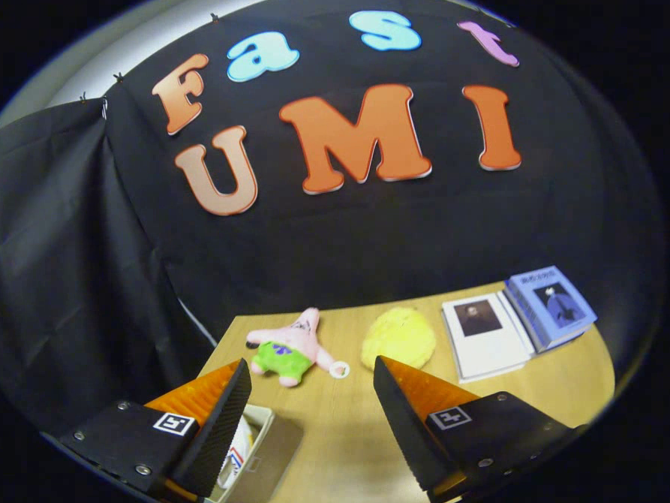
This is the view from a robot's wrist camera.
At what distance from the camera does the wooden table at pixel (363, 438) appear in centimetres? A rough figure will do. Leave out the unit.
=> 34
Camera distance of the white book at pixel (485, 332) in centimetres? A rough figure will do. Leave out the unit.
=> 47
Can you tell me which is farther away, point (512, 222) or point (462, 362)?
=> point (512, 222)
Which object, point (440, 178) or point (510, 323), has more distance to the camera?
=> point (440, 178)
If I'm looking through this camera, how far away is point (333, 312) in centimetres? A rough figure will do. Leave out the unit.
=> 76
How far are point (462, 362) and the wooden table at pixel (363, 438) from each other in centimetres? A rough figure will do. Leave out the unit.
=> 27
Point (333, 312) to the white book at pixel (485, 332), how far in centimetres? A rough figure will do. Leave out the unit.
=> 47
